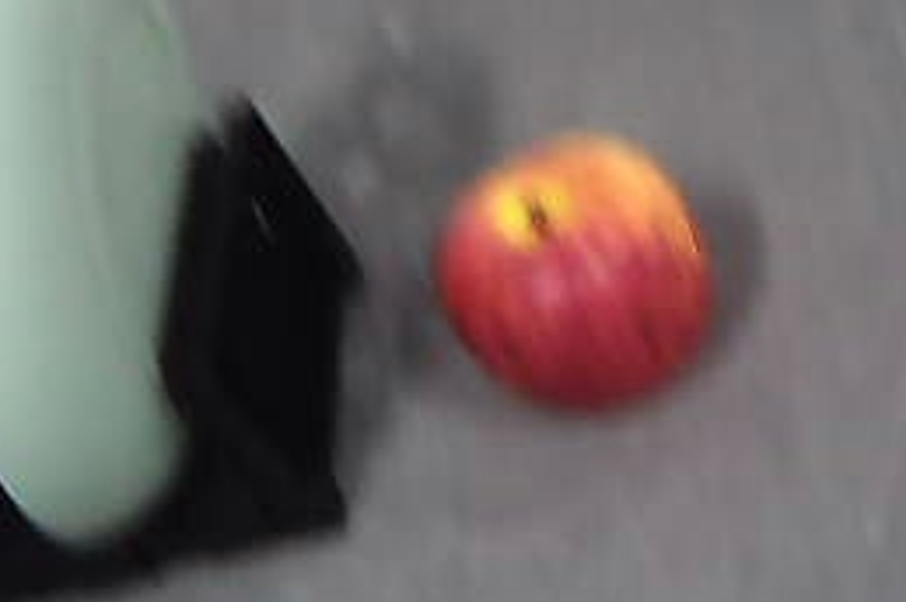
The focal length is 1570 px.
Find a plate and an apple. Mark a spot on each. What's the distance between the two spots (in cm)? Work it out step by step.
Plate: pixel (47, 106), depth ≈ 36.5 cm
Apple: pixel (575, 271), depth ≈ 41.2 cm
Offset in the image plane ≈ 12.5 cm
Depth offset = 41.2 - 36.5 = 4.7 cm
Total distance = √(offset in the image plane² + depth offset²) = √(12.5² + 4.7²) = 13.4 cm
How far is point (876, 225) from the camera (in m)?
0.47
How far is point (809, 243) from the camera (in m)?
0.47
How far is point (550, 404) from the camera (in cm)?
44.4
